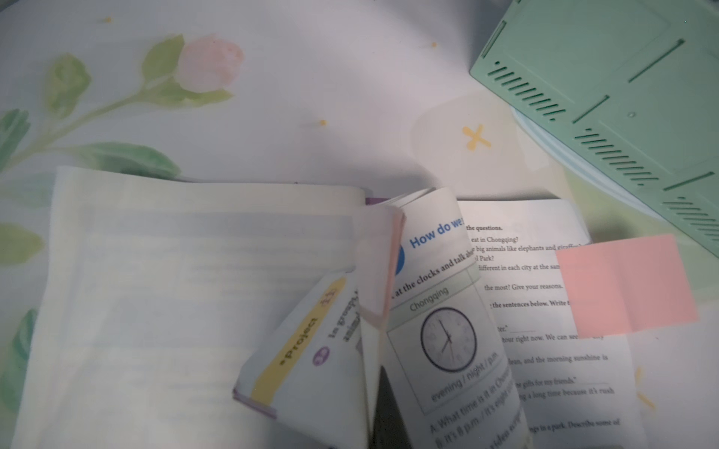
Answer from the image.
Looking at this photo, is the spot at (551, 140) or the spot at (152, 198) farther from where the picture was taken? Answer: The spot at (551, 140)
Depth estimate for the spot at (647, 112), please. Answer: 15.3cm
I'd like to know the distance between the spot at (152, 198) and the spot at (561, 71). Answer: 25.9cm
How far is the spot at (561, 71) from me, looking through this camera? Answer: 16.1cm
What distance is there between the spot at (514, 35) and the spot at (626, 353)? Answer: 20.2cm
